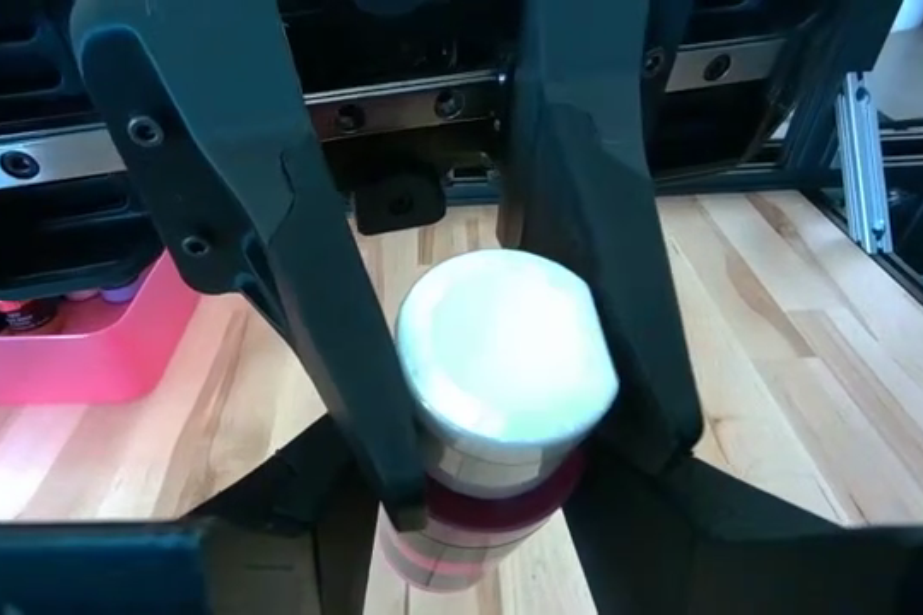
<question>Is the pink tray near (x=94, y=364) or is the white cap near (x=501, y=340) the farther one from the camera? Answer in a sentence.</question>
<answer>Looking at the pink tray near (x=94, y=364) and the white cap near (x=501, y=340), the one further back is the pink tray.</answer>
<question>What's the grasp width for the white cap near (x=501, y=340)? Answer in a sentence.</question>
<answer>A grasp on the white cap near (x=501, y=340) requires a jaw opening of about 2.5cm.</answer>
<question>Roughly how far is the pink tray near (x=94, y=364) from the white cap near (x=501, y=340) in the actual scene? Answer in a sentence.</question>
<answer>A straight line from the pink tray near (x=94, y=364) to the white cap near (x=501, y=340) would be 34.4cm long.</answer>
